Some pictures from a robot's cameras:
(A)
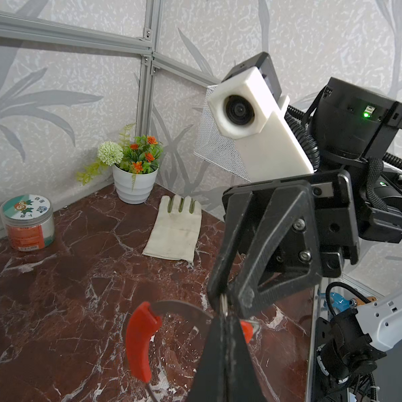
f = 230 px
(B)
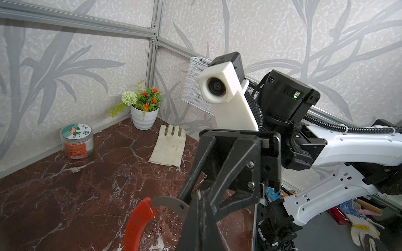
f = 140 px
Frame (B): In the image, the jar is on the left.
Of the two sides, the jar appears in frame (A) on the left.
